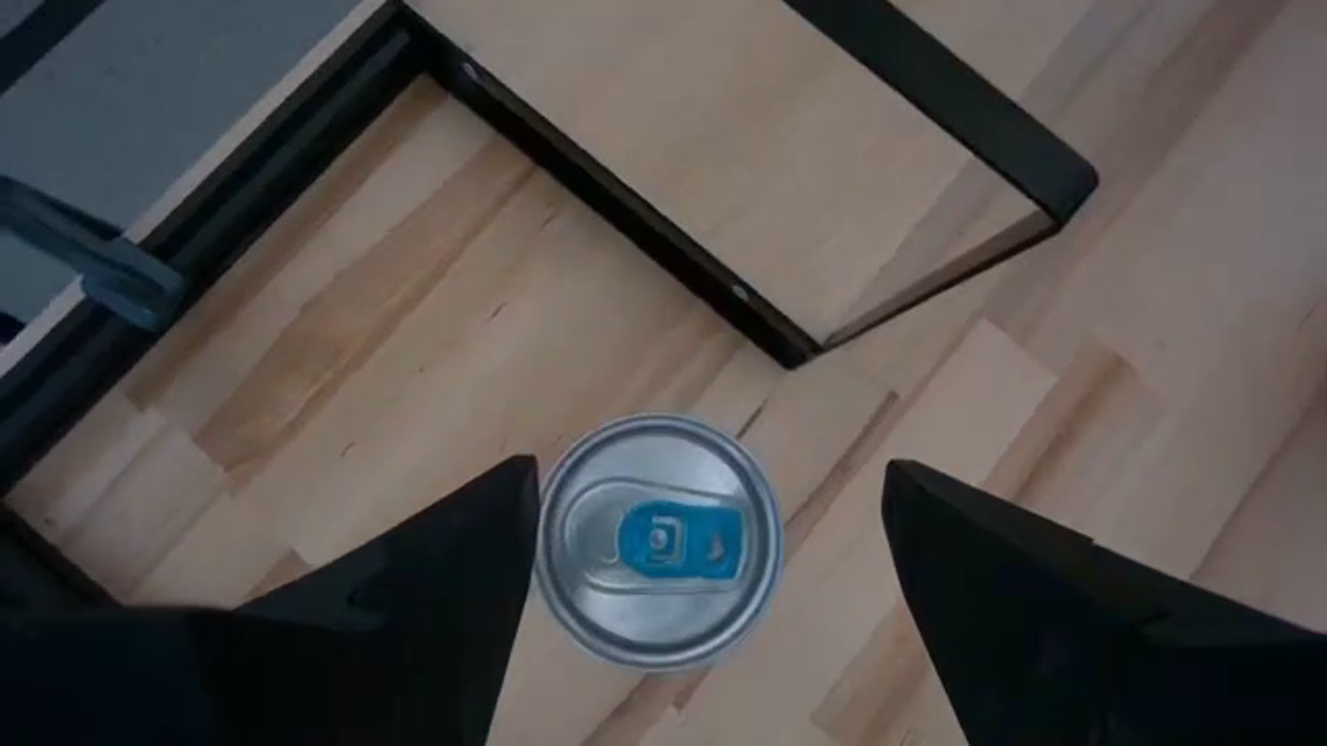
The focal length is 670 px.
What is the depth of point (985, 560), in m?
0.082
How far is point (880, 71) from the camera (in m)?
0.101
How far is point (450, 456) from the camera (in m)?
0.266
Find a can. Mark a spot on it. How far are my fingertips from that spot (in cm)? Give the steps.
Where the fingertips would meet: at (730, 497), depth ≈ 11.0 cm
Can: at (660, 527), depth ≈ 13.0 cm
Ahead = object depth - fingertip depth = 13.0 - 11.0 = 2.0 cm
Right of the fingertips ≈ -1.2 cm
Down from the fingertips ≈ 1.0 cm
Distance = √(ahead² + right² + down²) = √(2.0² + (-1.2)² + 1.0²) = 2.5 cm
